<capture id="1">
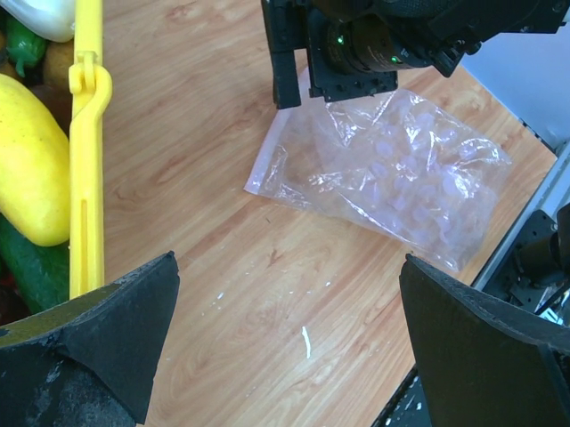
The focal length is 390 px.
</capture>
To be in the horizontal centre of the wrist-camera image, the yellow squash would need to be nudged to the right.
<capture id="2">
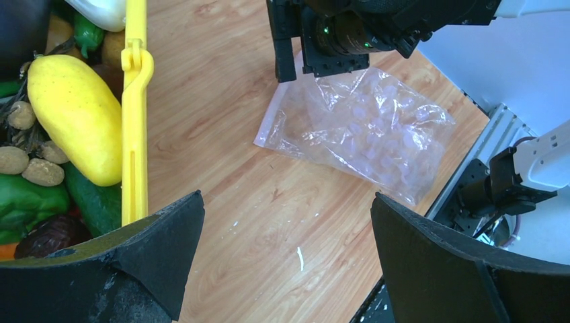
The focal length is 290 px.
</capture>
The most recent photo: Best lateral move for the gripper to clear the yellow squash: right.
